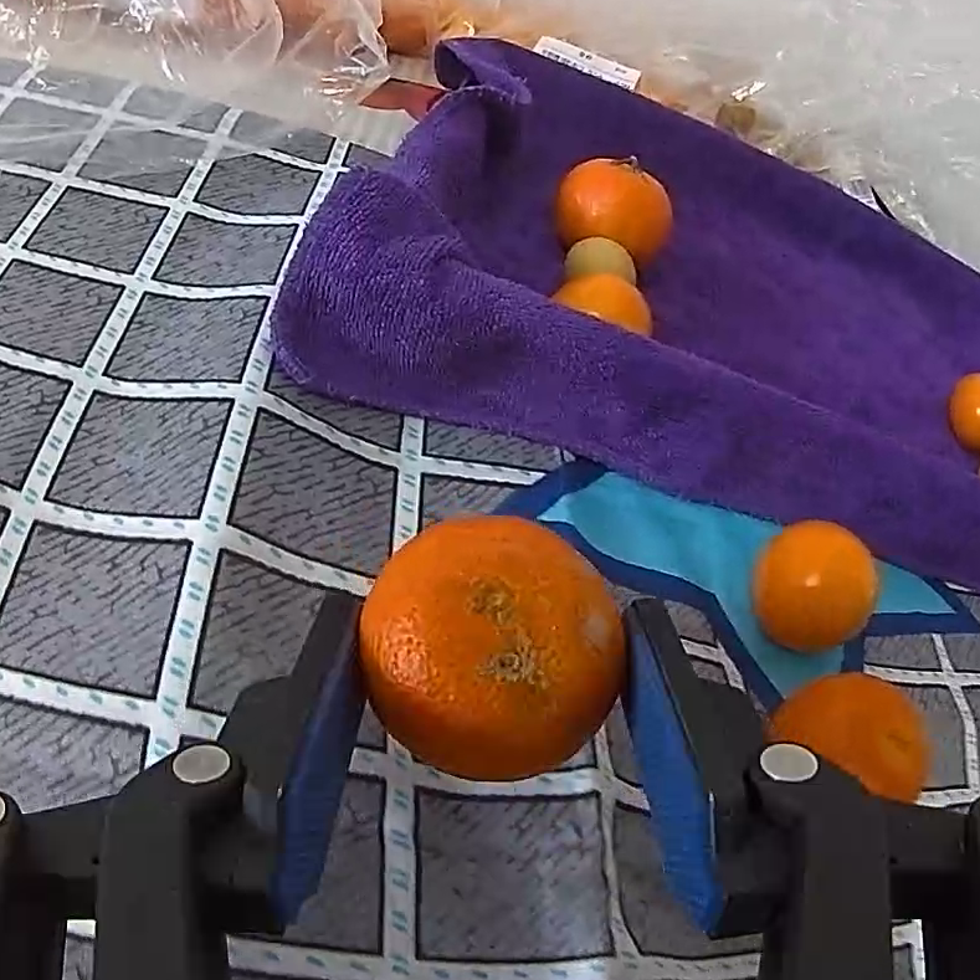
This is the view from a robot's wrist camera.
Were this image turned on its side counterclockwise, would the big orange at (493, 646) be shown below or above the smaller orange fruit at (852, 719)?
below
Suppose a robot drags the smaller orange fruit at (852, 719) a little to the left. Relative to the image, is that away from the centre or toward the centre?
toward the centre
